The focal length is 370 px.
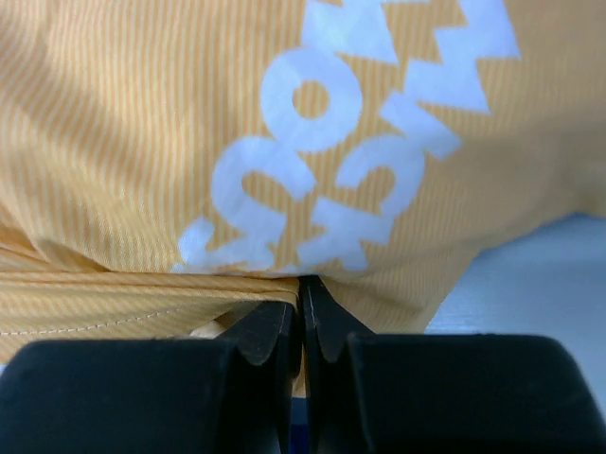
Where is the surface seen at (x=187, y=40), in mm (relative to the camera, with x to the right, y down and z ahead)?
(-31, -53, 101)

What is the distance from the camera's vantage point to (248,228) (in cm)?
11.6

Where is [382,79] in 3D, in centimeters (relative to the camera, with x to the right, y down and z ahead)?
(2.5, -4.5, 11.1)

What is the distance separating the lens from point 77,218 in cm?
11.2

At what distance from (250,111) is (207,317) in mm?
70

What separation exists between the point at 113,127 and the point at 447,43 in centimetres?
10.3

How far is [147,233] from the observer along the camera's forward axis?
0.113 metres

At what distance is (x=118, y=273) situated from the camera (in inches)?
4.86

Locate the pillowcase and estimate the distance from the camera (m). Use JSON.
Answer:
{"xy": [312, 142], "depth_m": 0.110}

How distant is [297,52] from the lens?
10.4 cm

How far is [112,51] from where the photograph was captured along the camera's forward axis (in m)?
0.104

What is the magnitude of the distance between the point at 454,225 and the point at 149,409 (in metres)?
0.127

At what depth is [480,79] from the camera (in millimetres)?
116

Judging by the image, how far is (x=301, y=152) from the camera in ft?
0.361
